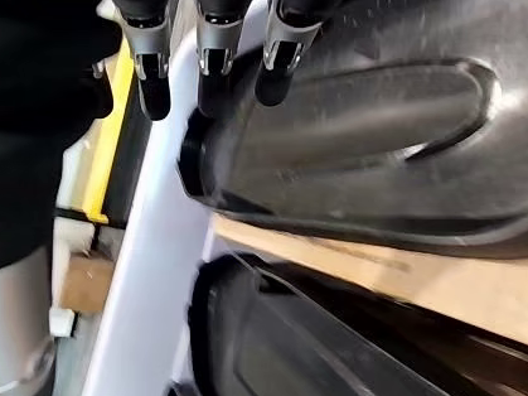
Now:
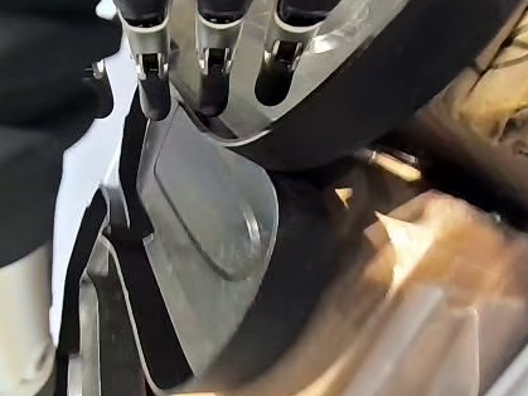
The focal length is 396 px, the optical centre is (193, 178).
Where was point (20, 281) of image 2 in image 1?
on the gripper
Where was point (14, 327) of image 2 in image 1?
on the gripper
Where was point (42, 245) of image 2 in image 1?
on the gripper
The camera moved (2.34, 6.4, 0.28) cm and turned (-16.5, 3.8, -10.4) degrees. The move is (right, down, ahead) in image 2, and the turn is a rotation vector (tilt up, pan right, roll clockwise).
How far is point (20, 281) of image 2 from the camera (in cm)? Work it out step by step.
Match in image 1: it moves with the camera, so can't triangulate
Depth ~ 6.2 cm
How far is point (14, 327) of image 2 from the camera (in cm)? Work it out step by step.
Match in image 1: it moves with the camera, so can't triangulate
Depth ~ 6.5 cm
